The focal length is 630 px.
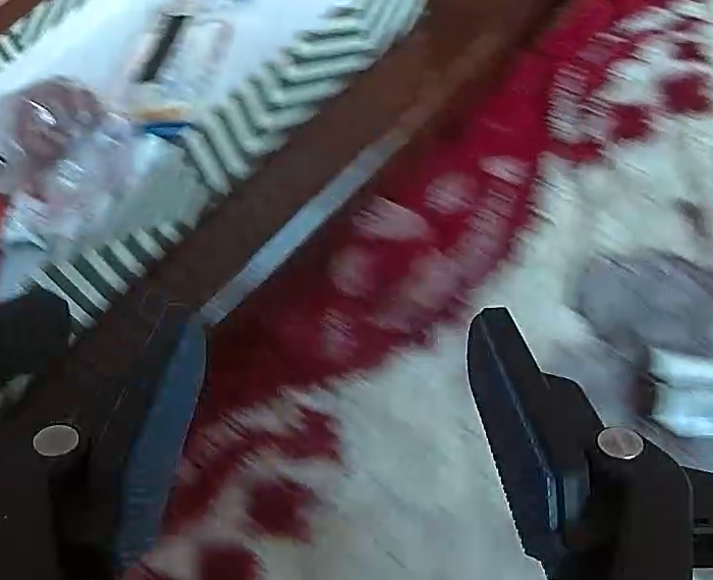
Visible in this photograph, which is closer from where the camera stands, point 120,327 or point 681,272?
point 681,272

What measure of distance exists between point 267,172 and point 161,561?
0.541 ft

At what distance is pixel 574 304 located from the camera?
0.210 metres

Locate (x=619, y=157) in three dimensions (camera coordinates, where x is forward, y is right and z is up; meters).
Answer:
(0.237, 0.108, 0.051)

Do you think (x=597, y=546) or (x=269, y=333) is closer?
(x=597, y=546)

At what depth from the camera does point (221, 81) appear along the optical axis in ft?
0.998

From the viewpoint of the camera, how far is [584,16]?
29.8 cm

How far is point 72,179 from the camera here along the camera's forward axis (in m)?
0.235

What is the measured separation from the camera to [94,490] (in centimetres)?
7.5

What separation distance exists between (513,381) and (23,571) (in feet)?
0.246

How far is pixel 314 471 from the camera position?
0.207 meters

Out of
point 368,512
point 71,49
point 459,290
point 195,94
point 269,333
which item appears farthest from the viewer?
point 71,49

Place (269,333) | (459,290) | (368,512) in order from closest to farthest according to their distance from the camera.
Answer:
(368,512) → (459,290) → (269,333)

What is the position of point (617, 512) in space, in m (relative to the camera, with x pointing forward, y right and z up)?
(0.074, 0.034, -0.030)

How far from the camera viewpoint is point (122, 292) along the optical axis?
0.246m

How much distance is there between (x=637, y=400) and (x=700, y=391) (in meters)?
0.020

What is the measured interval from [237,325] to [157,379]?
0.501 feet

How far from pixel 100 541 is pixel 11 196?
10.03 inches

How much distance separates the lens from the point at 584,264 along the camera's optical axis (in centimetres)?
21.9

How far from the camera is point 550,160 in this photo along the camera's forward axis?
0.818ft

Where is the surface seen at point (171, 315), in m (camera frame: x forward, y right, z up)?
(0.116, -0.035, -0.005)

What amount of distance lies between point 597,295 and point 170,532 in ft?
0.568

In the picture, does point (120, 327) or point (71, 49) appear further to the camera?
point (71, 49)
